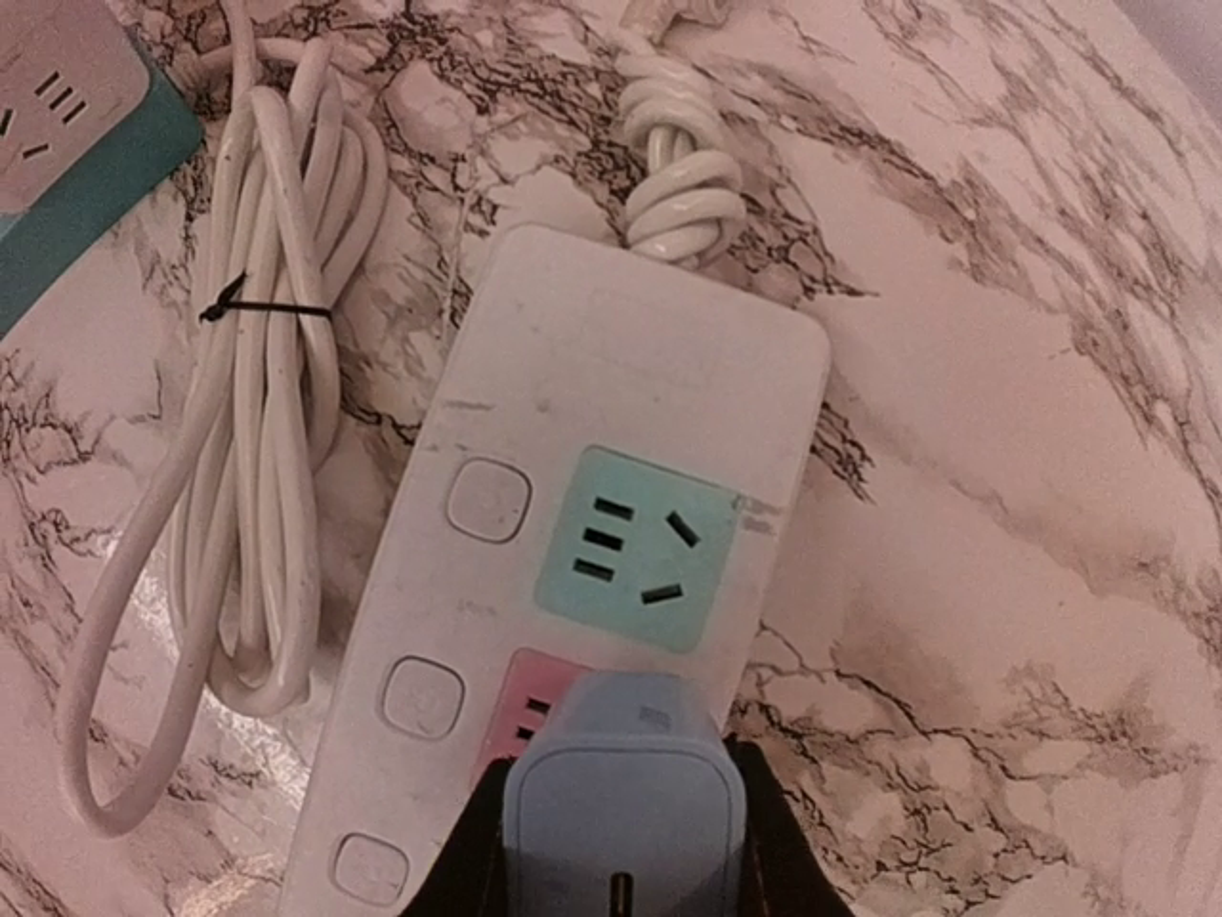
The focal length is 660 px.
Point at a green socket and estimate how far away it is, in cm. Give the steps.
Location: (638, 551)
Opposite edges: (611, 633), (666, 468)
Apparent size = sqrt((666 - 611)**2 + (633 - 468)**2) = 174 px
Physical size ~ 3.4 cm
Distance = focal length * physical size / apparent size = 660 * 3.4 / 174 = 12.9 cm
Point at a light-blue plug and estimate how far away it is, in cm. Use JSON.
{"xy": [621, 803], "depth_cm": 6.7}
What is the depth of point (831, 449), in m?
0.165
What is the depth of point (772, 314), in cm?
13.7
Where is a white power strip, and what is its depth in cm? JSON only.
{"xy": [573, 383], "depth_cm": 13.2}
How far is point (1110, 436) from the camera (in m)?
0.173
